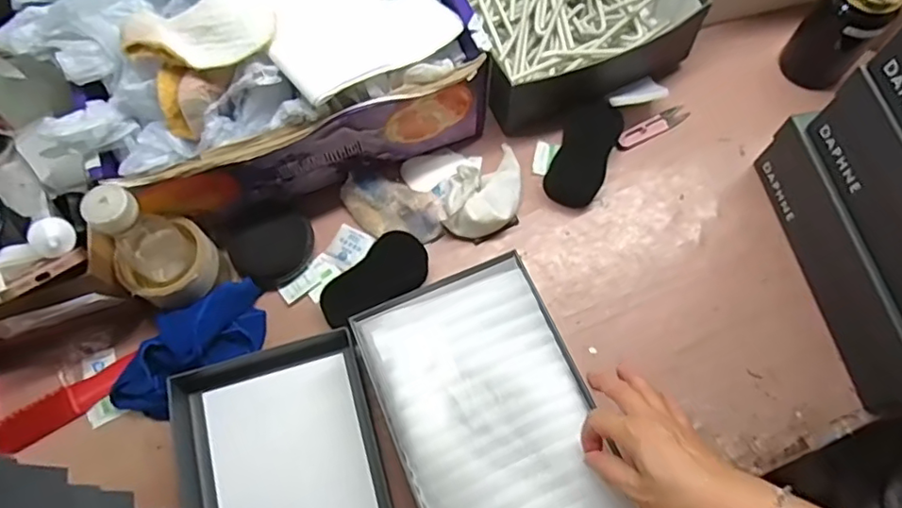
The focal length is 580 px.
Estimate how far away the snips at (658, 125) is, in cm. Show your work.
Edge pixels: (616, 147), (688, 111)
Physical size ≈ 9.9 cm
Size in pixels = √((688 − 616)² + (147 − 111)²) = 80 px
Depth = focal length × physical size / size in pixels = 580 × 9.9 / 80 = 71.8 cm
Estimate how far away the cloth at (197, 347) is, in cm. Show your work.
Edge pixels: (113, 405), (262, 292)
Physical size ≈ 19.2 cm
Size in pixels = √((262 − 113)² + (405 − 292)²) = 187 px
Depth = focal length × physical size / size in pixels = 580 × 19.2 / 187 = 59.6 cm
